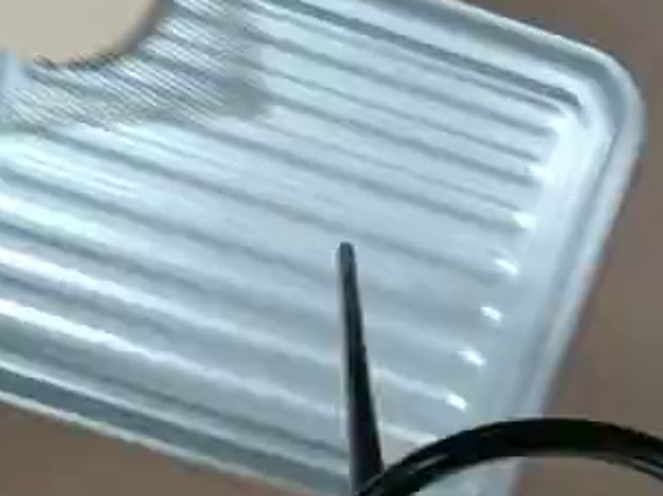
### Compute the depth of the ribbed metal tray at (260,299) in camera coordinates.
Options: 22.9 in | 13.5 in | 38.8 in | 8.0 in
13.5 in

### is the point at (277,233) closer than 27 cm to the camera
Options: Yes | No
No

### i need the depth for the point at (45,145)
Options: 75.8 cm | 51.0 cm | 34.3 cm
34.3 cm

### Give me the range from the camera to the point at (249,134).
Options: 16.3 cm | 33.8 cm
33.8 cm

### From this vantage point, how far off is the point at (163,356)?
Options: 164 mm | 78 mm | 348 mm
348 mm

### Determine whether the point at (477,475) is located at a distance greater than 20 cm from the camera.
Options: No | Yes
Yes

